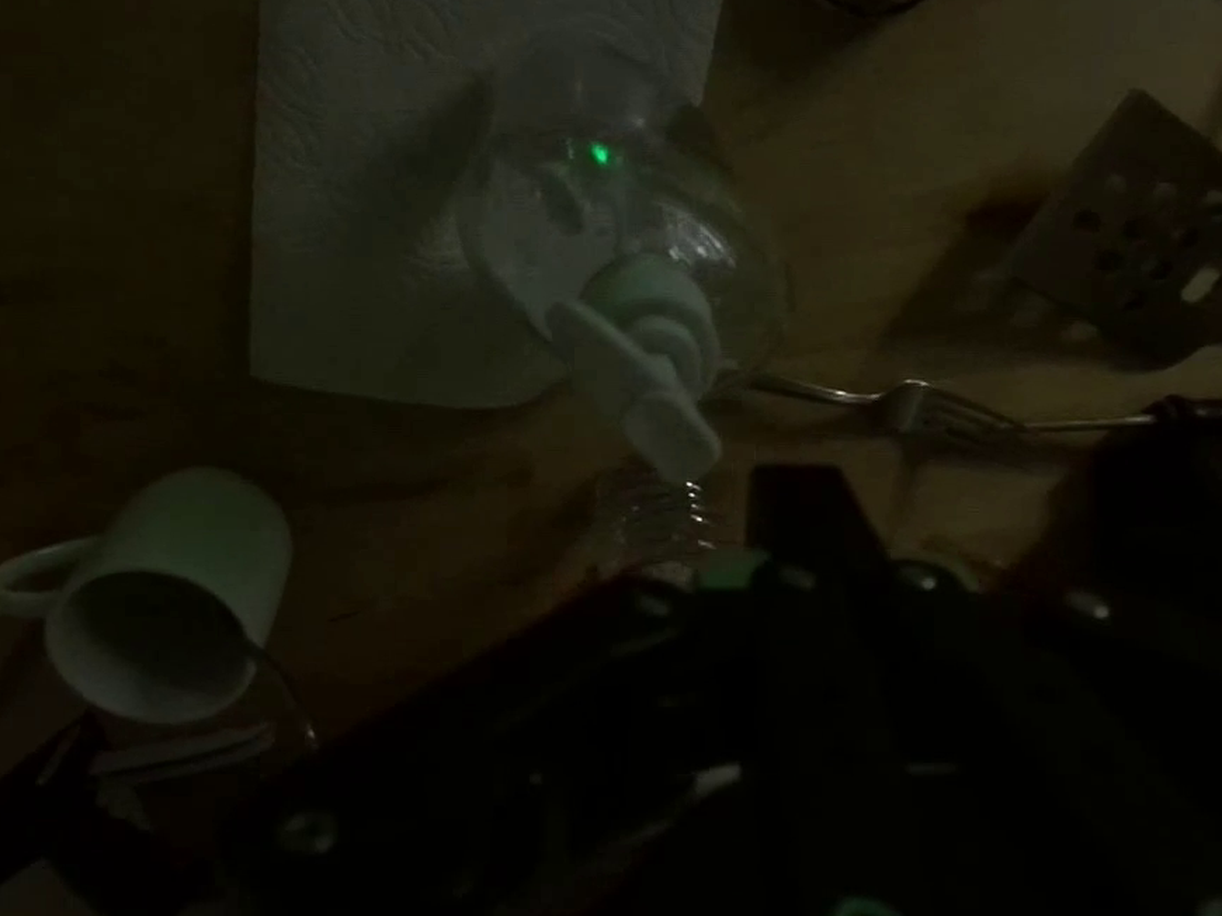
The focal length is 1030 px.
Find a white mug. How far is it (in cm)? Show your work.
Position in the image: (163, 606)
Edges: (115, 518), (217, 711)
Size in pixels = √((217 − 115)² + (711 − 518)²) = 218 px
Real size ≈ 9.1 cm
Depth = focal length × real size ÷ size in pixels = 1030 × 9.1 ÷ 218 = 43.0 cm
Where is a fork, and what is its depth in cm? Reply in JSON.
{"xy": [917, 409], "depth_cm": 49.3}
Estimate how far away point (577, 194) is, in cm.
25.5
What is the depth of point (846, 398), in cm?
48.6
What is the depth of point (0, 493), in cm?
48.3
